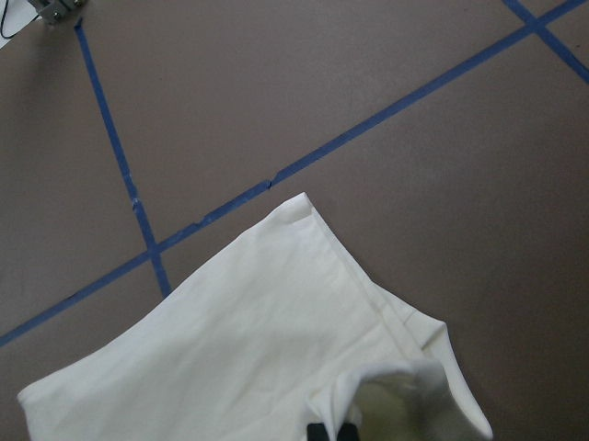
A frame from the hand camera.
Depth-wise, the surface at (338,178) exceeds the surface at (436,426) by 88mm.
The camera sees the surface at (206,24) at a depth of 483mm.
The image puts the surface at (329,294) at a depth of 333mm.
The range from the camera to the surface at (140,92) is 476mm.
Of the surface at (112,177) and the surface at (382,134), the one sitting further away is the surface at (112,177).
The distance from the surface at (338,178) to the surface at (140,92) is 260mm.
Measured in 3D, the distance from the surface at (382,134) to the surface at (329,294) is 147mm.
